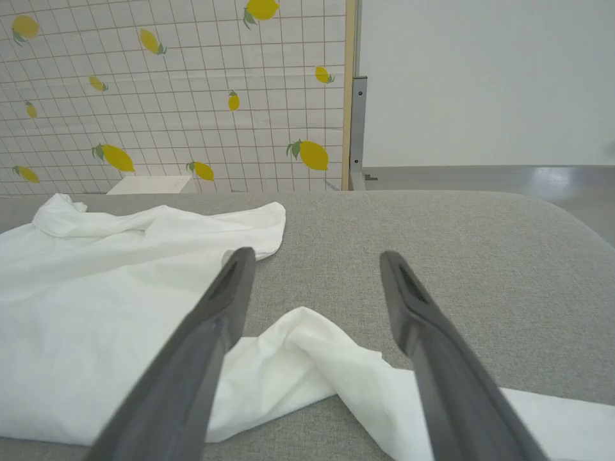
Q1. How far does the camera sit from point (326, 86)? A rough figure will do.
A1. Along the camera's viewing axis, point (326, 86) is 79 centimetres out.

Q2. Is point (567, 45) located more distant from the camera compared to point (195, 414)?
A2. Yep.

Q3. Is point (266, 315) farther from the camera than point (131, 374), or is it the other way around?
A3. Given point (266, 315) and point (131, 374), the farther one from the lens is point (266, 315).

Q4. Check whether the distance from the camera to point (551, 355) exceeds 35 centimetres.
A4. Nope.

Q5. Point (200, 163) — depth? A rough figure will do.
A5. The camera is separated from point (200, 163) by 94 centimetres.

